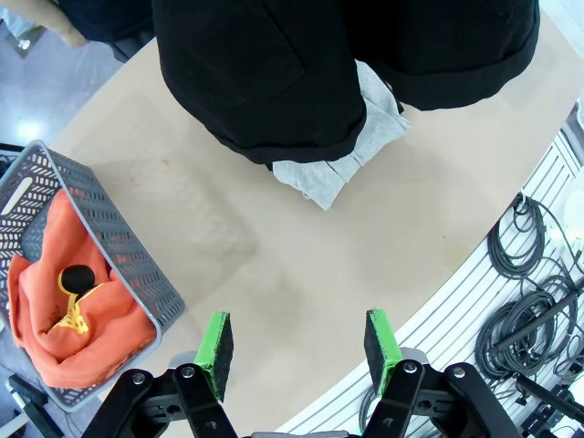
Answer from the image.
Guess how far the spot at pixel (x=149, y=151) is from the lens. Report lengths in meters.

0.449

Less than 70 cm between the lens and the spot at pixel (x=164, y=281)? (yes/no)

yes

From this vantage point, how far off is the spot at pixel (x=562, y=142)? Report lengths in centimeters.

60.3

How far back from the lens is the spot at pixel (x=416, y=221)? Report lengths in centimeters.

45.4

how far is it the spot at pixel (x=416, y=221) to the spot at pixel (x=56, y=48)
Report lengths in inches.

77.8

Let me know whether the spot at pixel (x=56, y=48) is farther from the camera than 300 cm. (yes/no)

no

